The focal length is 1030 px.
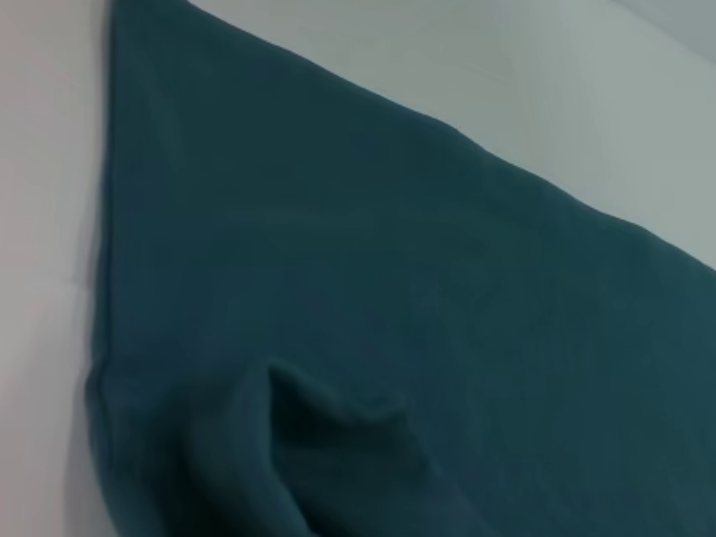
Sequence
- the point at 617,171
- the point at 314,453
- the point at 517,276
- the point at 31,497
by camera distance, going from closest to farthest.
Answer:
the point at 31,497 → the point at 314,453 → the point at 517,276 → the point at 617,171

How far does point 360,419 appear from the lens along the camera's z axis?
347 mm

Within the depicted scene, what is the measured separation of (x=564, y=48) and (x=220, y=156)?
0.419 m

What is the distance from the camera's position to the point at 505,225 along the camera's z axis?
19.97 inches

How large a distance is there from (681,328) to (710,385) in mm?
37

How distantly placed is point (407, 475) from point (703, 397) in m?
0.224

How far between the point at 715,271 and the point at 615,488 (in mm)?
261

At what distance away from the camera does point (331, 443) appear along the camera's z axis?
1.094ft

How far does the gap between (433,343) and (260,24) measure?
0.641 feet

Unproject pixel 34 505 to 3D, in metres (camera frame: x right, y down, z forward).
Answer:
(-0.080, 0.059, 0.260)

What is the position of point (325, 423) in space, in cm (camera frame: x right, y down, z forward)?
(-1.1, 5.0, 33.7)

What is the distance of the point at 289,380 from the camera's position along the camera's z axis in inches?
13.32

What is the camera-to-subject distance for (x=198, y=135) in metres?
0.406

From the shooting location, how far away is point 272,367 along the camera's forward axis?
33.8cm

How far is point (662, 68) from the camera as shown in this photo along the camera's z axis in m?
0.867

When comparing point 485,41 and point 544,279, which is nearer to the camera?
point 544,279

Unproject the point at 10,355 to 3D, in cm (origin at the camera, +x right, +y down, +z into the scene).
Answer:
(-9.4, 2.4, 28.7)

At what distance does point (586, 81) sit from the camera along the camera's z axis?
2.390ft

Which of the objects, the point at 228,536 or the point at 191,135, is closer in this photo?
the point at 228,536

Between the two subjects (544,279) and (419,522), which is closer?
(419,522)

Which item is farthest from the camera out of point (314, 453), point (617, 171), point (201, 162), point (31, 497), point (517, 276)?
point (617, 171)

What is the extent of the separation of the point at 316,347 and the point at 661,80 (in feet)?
1.892

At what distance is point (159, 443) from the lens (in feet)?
0.964
